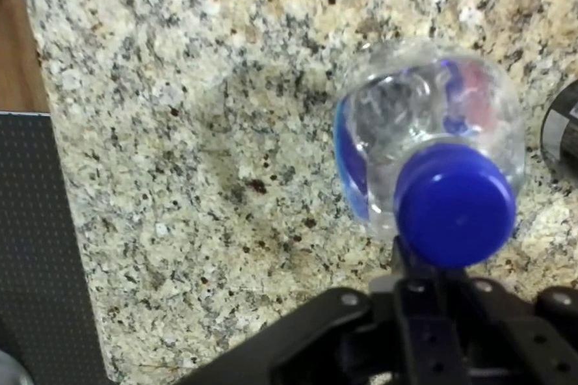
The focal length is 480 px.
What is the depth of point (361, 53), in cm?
27.3
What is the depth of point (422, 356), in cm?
9.2
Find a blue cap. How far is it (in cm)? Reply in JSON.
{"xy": [454, 194], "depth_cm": 12.4}
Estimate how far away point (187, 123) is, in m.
0.295
